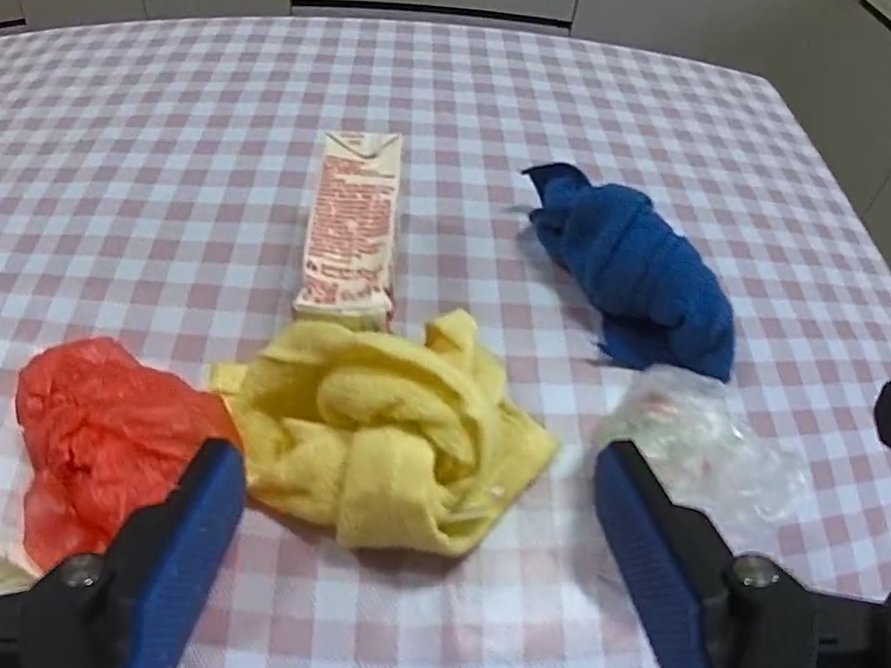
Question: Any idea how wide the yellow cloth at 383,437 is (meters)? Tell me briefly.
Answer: About 0.106m across.

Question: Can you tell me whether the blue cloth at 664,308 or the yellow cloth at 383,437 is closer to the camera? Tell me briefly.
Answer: the yellow cloth

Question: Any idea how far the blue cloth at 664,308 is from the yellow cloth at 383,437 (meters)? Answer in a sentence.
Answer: I get 0.139m.

